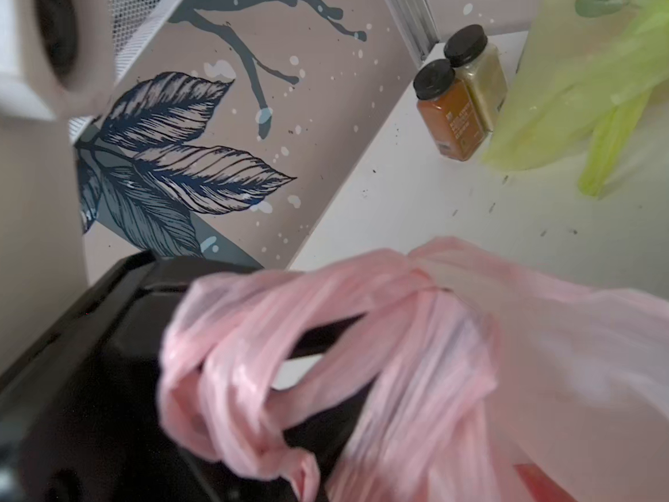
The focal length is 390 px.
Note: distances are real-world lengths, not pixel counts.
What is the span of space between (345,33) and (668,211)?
47.8 centimetres

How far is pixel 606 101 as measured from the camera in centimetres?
31.5

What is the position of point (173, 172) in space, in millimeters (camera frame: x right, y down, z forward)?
(-220, -98, 517)

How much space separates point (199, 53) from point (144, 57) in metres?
0.069

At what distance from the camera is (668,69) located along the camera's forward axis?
291 millimetres

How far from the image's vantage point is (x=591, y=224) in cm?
38.0

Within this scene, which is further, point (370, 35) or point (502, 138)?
point (370, 35)

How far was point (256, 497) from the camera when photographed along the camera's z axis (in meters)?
0.086

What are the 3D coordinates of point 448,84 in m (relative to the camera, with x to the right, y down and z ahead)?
(0.119, -0.164, 0.444)

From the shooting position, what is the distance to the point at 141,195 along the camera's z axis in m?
0.498

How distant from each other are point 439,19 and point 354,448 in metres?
0.736

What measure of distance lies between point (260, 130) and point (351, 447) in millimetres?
548

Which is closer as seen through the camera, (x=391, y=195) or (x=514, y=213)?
(x=514, y=213)

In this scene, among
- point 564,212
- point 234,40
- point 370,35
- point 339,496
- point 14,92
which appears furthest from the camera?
point 370,35

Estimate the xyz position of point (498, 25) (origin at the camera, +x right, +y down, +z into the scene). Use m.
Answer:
(0.242, -0.314, 0.638)

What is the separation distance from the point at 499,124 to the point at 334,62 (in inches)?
12.58

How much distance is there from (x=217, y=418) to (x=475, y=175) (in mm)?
464

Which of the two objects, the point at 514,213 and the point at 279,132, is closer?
the point at 514,213

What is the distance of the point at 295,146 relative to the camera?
0.628m

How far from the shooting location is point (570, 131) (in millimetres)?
355

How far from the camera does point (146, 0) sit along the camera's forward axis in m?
0.393

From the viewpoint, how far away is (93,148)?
1.486ft

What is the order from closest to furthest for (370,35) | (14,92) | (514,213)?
(14,92) < (514,213) < (370,35)
